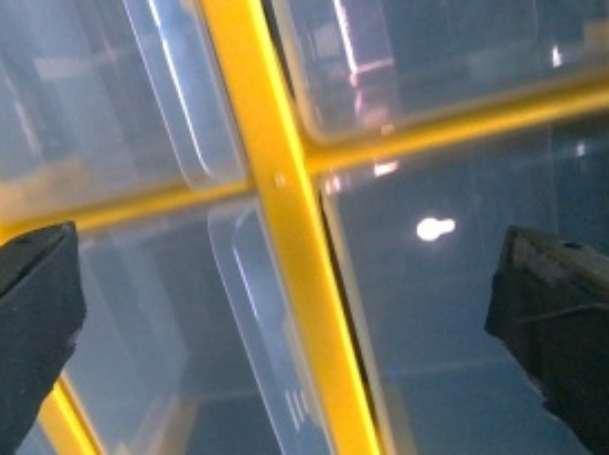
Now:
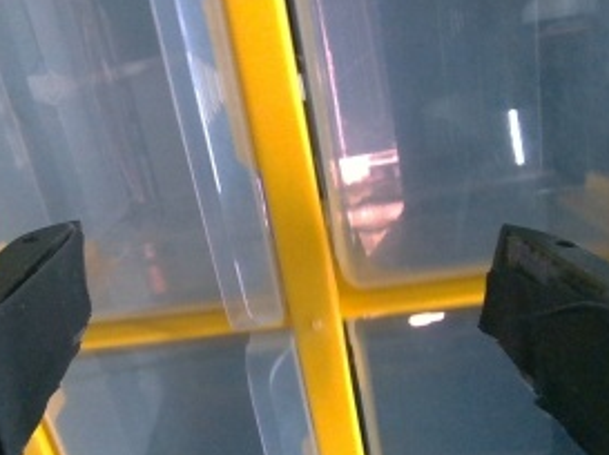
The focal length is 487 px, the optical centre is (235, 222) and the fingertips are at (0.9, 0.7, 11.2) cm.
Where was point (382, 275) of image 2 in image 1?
[350, 127]
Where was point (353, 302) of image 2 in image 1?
[320, 157]
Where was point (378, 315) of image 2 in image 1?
[346, 167]
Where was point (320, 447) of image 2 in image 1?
[300, 330]
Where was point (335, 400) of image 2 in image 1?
[309, 263]
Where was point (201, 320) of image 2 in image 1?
[166, 193]
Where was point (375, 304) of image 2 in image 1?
[344, 157]
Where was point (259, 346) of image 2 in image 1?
[224, 213]
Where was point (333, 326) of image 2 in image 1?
[298, 182]
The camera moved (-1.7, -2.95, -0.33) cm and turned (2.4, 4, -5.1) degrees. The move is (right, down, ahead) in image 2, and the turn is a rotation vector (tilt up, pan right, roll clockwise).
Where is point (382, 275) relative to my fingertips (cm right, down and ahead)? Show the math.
In image 1: (350, 127)
Lens distortion: small
Corrected for the turn = (350, 127) rotated by (-2.4, -4, 5.1) degrees = (321, 158)
Shift in y = 158 − 275 = -117 px
Pixels from centre = 158 − 222 = -64 px
Depth = (focal length × move down − pixels from centre × move ahead) / shift = (487 × (-2.95) − (-64) × (-0.33)) / (-117) = (-1436.65 − 21.12) / (-117) = -1457.77 / (-117) = 12.5 cm
Right of the camera = (x − centre x) × depth / focal length = (382 − 235) × 12.5 / 487 = 3.8 cm
Down from the camera = (y − centre y) × depth / focal length = (275 − 222) × 12.5 / 487 = 1.4 cm
From the fingertips = (right, down, depth) − fingertips = (3.8, 1.4, 12.5) − (0.9, 0.7, 11.2) = (2.9, 0.7, 1.3) cm
Is that point where the fingertips would close? maybe
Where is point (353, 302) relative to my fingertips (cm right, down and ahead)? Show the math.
In image 1: (320, 157)
Lens distortion: small
Corrected for the turn = (320, 157) rotated by (-2.4, -4, 5.1) degrees = (290, 184)
Shift in y = 184 − 302 = -118 px
Pixels from centre = 184 − 222 = -38 px
Depth = (focal length × move down − pixels from centre × move ahead) / shift = (487 × (-2.95) − (-38) × (-0.33)) / (-118) = (-1436.65 − 12.54) / (-118) = -1449.19 / (-118) = 12.3 cm
Right of the camera = (x − centre x) × depth / focal length = (353 − 235) × 12.3 / 487 = 3.0 cm
Down from the camera = (y − centre y) × depth / focal length = (302 − 222) × 12.3 / 487 = 2.0 cm
From the fingertips = (right, down, depth) − fingertips = (3.0, 2.0, 12.3) − (0.9, 0.7, 11.2) = (2.1, 1.3, 1.1) cm
Is that point where the fingertips would close? maybe
